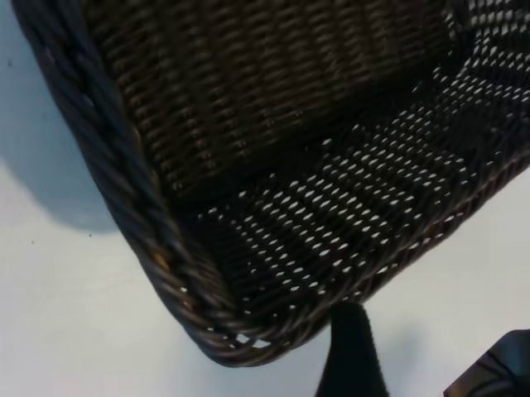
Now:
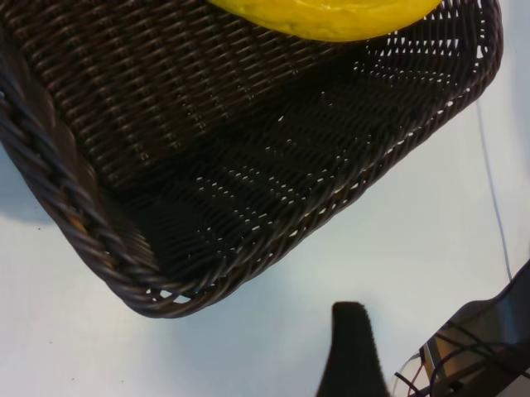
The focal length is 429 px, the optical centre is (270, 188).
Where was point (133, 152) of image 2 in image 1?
[200, 159]
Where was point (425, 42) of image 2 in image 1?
[519, 55]
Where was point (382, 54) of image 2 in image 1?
[467, 63]
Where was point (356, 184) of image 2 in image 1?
[449, 220]
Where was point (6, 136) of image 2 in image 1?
[91, 155]
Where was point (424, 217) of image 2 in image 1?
[480, 240]
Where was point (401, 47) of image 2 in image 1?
[491, 57]
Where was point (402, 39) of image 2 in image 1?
[493, 48]
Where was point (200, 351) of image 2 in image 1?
[244, 371]
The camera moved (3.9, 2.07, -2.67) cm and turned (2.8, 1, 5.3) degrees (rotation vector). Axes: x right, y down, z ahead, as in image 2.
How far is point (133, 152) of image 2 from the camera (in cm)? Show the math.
Match in image 1: (200, 159)
Lens distortion: small
Corrected for the turn = (200, 159) rotated by (-2.8, -1, -5.3) degrees = (191, 187)
Disparity in x = 191 - 133 = 58 px
Pixels from centre = 191 - 270 = -79 px
Depth = (focal length * move right - pixels from centre * move ahead) / disparity = (429 * 3.9 - (-79) * (-2.67)) / 58 = (1673.1 - 210.93) / 58 = 1462.17 / 58 = 25.2 cm
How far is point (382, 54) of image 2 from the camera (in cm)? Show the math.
Match in image 1: (467, 63)
Lens distortion: small
Corrected for the turn = (467, 63) rotated by (-2.8, -1, -5.3) degrees = (444, 69)
Disparity in x = 444 - 382 = 62 px
Pixels from centre = 444 - 270 = 174 px
Depth = (focal length * move right - pixels from centre * move ahead) / disparity = (429 * 3.9 - 174 * (-2.67)) / 62 = (1673.1 - (-464.58)) / 62 = 2137.68 / 62 = 34.5 cm
